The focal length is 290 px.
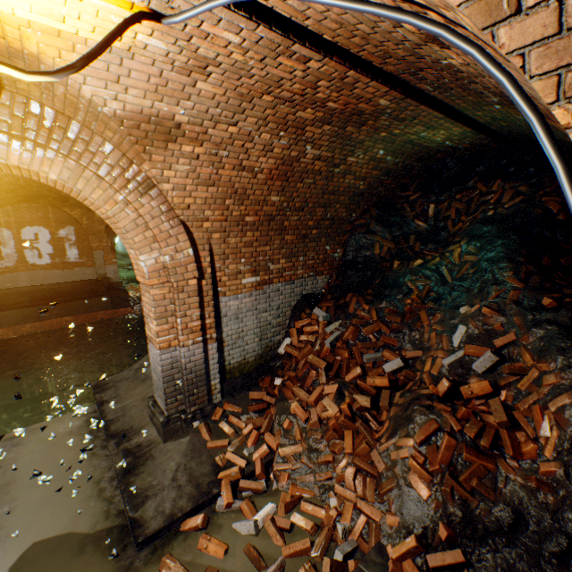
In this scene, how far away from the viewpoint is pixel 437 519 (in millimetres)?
2848

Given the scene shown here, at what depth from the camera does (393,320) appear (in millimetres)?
4703

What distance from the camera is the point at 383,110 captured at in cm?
333

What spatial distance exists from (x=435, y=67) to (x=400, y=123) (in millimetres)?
1451

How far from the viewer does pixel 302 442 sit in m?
4.13

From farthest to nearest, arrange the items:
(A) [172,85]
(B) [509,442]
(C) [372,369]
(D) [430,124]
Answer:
1. (C) [372,369]
2. (D) [430,124]
3. (B) [509,442]
4. (A) [172,85]

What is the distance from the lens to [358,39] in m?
2.16

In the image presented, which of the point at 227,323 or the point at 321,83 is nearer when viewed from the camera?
the point at 321,83

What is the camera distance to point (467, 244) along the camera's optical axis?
4973mm

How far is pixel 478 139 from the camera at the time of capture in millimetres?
4629

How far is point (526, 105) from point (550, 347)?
2926 millimetres

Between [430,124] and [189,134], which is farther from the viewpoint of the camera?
[430,124]

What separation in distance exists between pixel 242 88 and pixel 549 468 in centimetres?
465

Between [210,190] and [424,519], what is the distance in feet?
15.1

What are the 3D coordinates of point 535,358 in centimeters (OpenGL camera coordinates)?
(274, -80, -313)

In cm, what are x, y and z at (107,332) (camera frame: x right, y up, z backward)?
(-938, -247, -1505)

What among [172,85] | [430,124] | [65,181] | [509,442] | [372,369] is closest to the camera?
[172,85]

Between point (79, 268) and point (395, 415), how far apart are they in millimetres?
17746

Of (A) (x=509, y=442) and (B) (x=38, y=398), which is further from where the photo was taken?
(B) (x=38, y=398)

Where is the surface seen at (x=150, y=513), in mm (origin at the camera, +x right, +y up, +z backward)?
(-1616, -2715, -3414)

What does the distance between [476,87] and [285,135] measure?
2142 millimetres

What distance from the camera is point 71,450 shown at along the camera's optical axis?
15.2ft

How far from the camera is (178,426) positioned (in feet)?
15.0
